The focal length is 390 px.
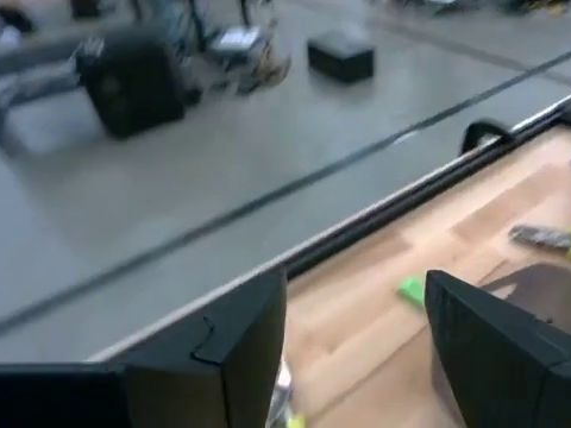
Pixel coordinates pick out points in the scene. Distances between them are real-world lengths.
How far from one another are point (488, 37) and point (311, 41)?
1.548 m

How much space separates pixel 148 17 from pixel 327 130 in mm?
1462

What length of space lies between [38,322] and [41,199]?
85.9 centimetres

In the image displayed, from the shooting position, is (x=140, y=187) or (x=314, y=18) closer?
(x=140, y=187)

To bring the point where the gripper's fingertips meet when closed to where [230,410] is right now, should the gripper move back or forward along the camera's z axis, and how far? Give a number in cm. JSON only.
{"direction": "back", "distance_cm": 4.4}

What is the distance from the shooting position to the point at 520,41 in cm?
300.0

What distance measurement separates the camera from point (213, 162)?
86.22 inches

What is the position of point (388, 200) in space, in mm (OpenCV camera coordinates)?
(135, -18, 495)

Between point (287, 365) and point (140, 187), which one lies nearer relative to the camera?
point (287, 365)

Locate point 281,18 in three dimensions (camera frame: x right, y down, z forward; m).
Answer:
(-0.035, -1.954, 3.866)

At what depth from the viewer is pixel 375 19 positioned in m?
3.701

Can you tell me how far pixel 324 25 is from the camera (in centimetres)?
366.7

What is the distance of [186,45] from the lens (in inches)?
128.65

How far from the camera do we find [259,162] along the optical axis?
2.124m

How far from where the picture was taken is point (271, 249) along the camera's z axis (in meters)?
1.628

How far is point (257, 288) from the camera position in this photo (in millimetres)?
93

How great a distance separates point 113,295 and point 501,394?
1.671 m

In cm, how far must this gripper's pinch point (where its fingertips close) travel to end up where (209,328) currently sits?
4.9

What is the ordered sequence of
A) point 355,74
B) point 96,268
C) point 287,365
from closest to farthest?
point 287,365 → point 96,268 → point 355,74

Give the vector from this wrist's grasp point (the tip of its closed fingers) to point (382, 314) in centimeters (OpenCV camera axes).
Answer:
(7.9, 8.2, 27.6)

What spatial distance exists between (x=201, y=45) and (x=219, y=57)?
0.535 ft

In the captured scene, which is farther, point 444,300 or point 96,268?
point 96,268

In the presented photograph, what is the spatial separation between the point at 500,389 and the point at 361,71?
2876mm

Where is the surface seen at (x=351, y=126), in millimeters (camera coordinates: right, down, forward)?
(399, -524, 2290)

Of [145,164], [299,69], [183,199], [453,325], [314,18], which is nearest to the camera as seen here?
[453,325]

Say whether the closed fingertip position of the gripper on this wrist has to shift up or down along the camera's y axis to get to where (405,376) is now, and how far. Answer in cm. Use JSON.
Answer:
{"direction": "down", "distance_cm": 12.5}

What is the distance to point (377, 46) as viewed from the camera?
3.169 meters
